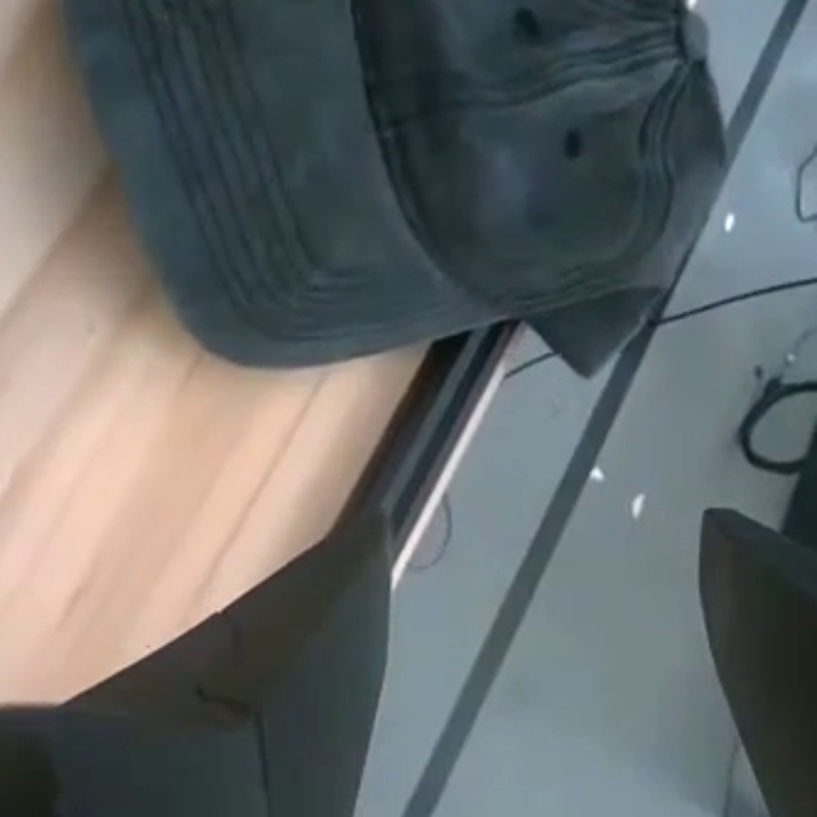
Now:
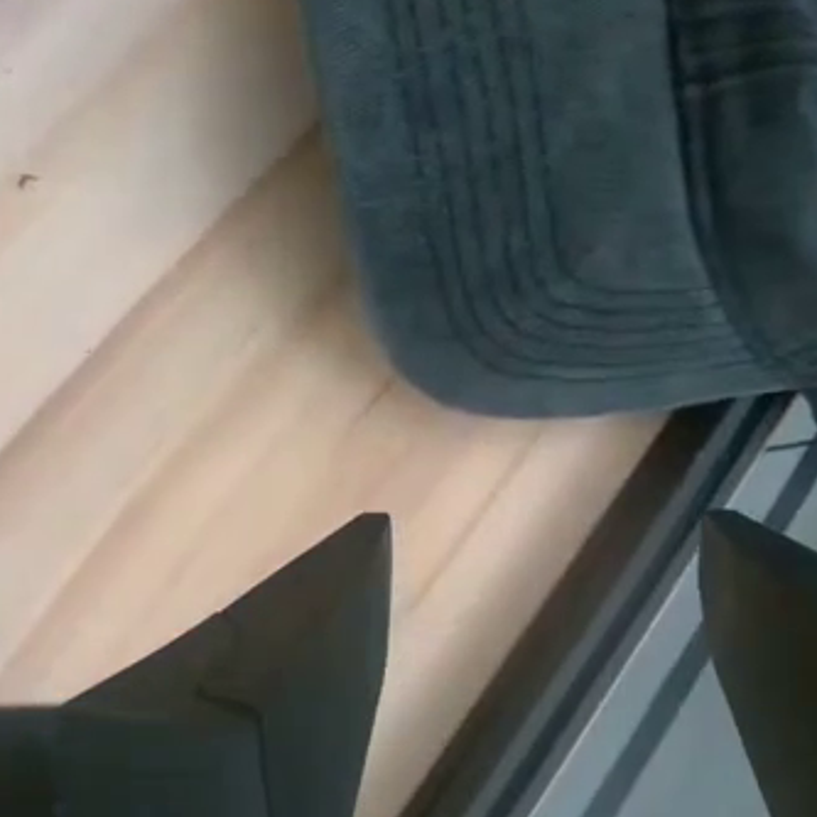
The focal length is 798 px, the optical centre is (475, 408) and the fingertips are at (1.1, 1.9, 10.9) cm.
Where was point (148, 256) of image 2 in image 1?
[0, 286]
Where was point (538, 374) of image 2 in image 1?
[312, 335]
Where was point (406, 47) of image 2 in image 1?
[172, 131]
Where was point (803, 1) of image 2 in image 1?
[462, 58]
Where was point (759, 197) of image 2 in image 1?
[446, 197]
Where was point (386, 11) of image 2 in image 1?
[155, 109]
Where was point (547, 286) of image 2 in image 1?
[305, 276]
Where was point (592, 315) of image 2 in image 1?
[344, 290]
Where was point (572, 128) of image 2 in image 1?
[303, 167]
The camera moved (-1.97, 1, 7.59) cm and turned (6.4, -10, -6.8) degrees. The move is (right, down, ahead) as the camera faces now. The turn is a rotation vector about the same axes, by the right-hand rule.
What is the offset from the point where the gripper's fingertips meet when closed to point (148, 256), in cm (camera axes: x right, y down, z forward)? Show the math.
Same point in image 1: (0, 286)
Lens distortion: small
With the camera's turn undone = (0, 286) rotated by (-6.4, 10, 6.8) degrees = (188, 340)
Parallax in y = 340 - 256 = 84 px
Pixels from centre = 340 - 408 = -68 px
Depth = (focal length * move down - pixels from centre * move ahead) / parallax = (798 * 1 - (-68) * 7.59) / 84 = (798 - (-516.12)) / 84 = 1314.12 / 84 = 15.6 cm
Right of the camera = (x - centre x) * depth / focal length = (148 - 475) * 15.6 / 798 = -6.4 cm
Down from the camera = (y - centre y) * depth / focal length = (256 - 408) * 15.6 / 798 = -3.0 cm
Offset = (right, down, depth) - fingertips = (-6.4, -3.0, 15.6) - (1.1, 1.9, 10.9) = (-7.5, -4.9, 4.7) cm
Would the fingertips close on that exact spot? no
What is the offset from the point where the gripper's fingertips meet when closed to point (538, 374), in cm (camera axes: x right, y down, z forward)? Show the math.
Same point in image 1: (312, 335)
Lens distortion: small
With the camera's turn undone = (312, 335) rotated by (-6.4, 10, 6.8) degrees = (458, 415)
Parallax in x = 458 - 538 = -80 px
Pixels from centre = 458 - 475 = -17 px
Depth = (focal length * move right - pixels from centre * move ahead) / parallax = (798 * (-1.97) - (-17) * 7.59) / (-80) = (-1572.06 - (-129.03)) / (-80) = -1443.03 / (-80) = 18.0 cm
Right of the camera = (x - centre x) * depth / focal length = (538 - 475) * 18.0 / 798 = 1.4 cm
Down from the camera = (y - centre y) * depth / focal length = (374 - 408) * 18.0 / 798 = -0.8 cm
Offset = (right, down, depth) - fingertips = (1.4, -0.8, 18.0) - (1.1, 1.9, 10.9) = (0.3, -2.7, 7.1) cm
Would the fingertips close on that exact spot? no
